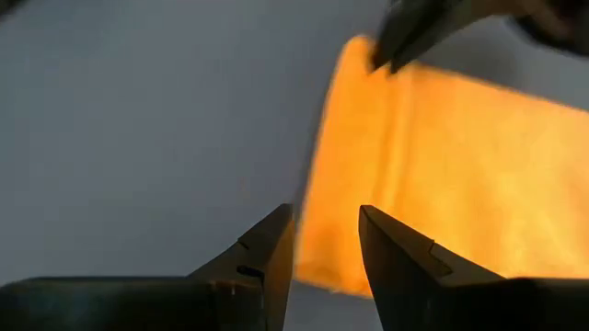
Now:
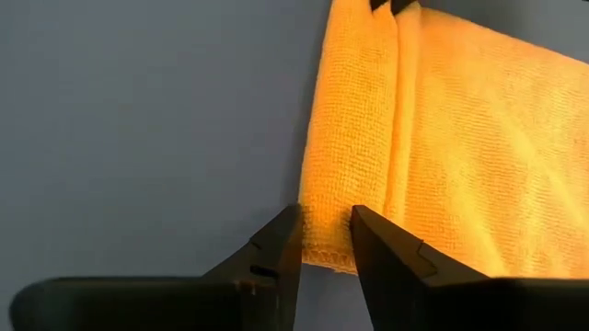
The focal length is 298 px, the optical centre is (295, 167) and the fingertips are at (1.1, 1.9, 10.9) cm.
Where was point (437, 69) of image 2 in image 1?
[429, 118]
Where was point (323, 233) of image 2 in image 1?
[320, 252]
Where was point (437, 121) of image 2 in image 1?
[426, 163]
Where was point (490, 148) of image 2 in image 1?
[475, 188]
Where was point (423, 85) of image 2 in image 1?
[415, 132]
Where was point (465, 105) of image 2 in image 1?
[452, 148]
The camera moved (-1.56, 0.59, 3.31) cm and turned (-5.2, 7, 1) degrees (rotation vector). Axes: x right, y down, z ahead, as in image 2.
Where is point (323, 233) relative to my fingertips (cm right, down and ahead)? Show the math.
In image 1: (320, 252)
Lens distortion: small
Corrected for the turn = (320, 252) rotated by (5.2, -7, -1) degrees = (285, 223)
Parallax in x = 285 − 323 = -38 px
Pixels from centre = 285 − 295 = -10 px
Depth = (focal length × move right − pixels from centre × move ahead) / parallax = (298 × (-1.56) − (-10) × 3.31) / (-38) = (-464.88 − (-33.1)) / (-38) = -431.78 / (-38) = 11.4 cm
Right of the camera = (x − centre x) × depth / focal length = (323 − 295) × 11.4 / 298 = 1.1 cm
Down from the camera = (y − centre y) × depth / focal length = (233 − 167) × 11.4 / 298 = 2.5 cm
From the fingertips = (right, down, depth) − fingertips = (1.1, 2.5, 11.4) − (1.1, 1.9, 10.9) = (0.0, 0.6, 0.5) cm
Between the fingers? yes
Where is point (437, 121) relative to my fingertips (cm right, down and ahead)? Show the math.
In image 1: (426, 163)
Lens distortion: small
Corrected for the turn = (426, 163) rotated by (5.2, -7, -1) degrees = (385, 135)
Parallax in x = 385 − 437 = -52 px
Pixels from centre = 385 − 295 = 90 px
Depth = (focal length × move right − pixels from centre × move ahead) / parallax = (298 × (-1.56) − 90 × 3.31) / (-52) = (-464.88 − 297.9) / (-52) = -762.78 / (-52) = 14.7 cm
Right of the camera = (x − centre x) × depth / focal length = (437 − 295) × 14.7 / 298 = 7.0 cm
Down from the camera = (y − centre y) × depth / focal length = (121 − 167) × 14.7 / 298 = -2.3 cm
From the fingertips = (right, down, depth) − fingertips = (7.0, -2.3, 14.7) − (1.1, 1.9, 10.9) = (5.9, -4.2, 3.8) cm
Between the fingers? no
